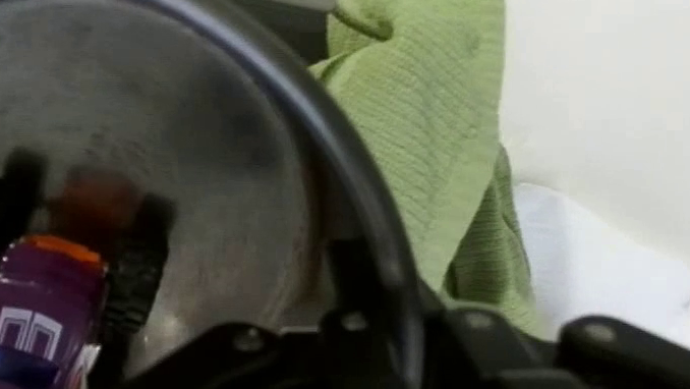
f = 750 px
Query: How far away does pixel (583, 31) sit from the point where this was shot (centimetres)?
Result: 50.7
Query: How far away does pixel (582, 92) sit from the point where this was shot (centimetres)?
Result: 52.1
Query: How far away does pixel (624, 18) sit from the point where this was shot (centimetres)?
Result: 50.7
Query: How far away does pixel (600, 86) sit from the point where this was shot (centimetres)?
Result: 52.2
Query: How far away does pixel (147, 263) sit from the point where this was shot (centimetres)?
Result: 19.4
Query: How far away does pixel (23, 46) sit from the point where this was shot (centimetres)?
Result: 17.4
